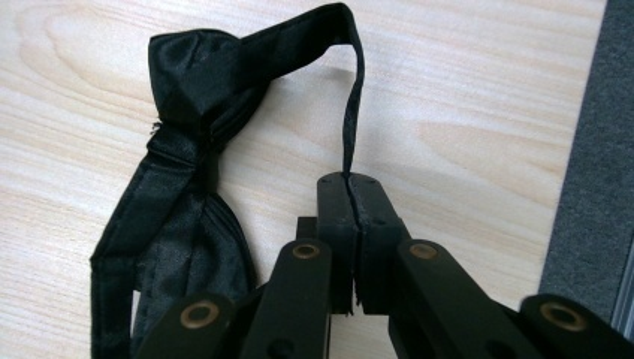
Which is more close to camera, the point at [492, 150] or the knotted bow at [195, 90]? knotted bow at [195, 90]
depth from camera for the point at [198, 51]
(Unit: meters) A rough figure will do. 0.10
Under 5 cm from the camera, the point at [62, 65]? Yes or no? no
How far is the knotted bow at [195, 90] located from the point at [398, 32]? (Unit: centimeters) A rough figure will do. 8
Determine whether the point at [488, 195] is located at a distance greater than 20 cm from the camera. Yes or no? no
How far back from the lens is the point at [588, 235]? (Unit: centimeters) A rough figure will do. 79
